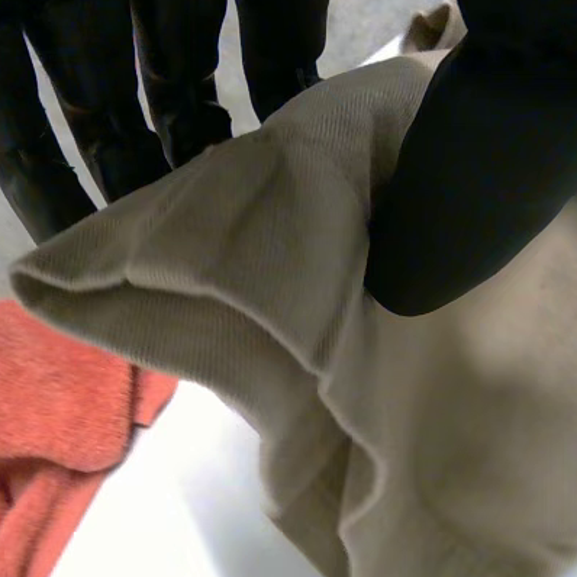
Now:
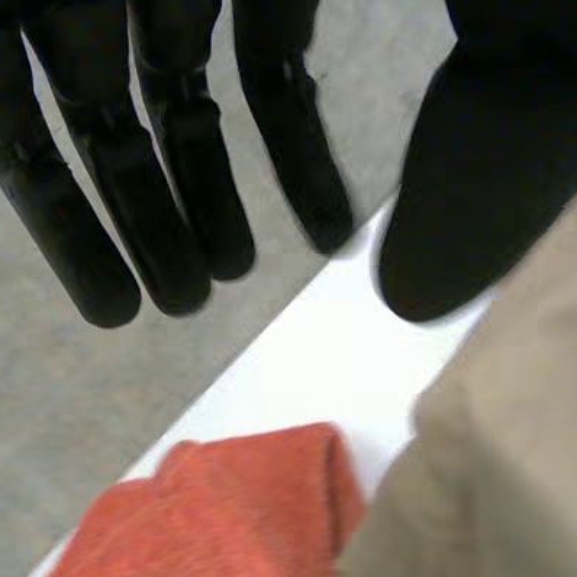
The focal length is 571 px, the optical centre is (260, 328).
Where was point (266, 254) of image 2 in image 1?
hidden
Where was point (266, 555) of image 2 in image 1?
[43, 409]
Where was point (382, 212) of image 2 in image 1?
hidden
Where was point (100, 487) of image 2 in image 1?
out of view
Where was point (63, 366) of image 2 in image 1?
out of view
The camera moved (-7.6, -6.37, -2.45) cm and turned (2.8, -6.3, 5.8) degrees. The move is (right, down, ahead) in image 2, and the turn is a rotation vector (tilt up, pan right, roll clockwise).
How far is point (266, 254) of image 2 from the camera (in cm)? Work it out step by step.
Same point in image 1: hidden, so can't triangulate
Estimated depth ~ 67.8 cm
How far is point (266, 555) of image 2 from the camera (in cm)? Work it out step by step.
Same point in image 1: (43, 409)
Lens distortion: small
With the camera's turn undone = (43, 409) rotated by (-2.8, 6.3, -5.8) degrees = (121, 452)
Disparity in x = 121 - 266 = -145 px
Pixels from centre = 121 - 260 = -139 px
Depth = (focal length * move right - pixels from centre * move ahead) / disparity = (571 * (-7.6) - (-139) * (-2.45)) / (-145) = (-4339.6 - 340.55) / (-145) = -4680.15 / (-145) = 32.3 cm
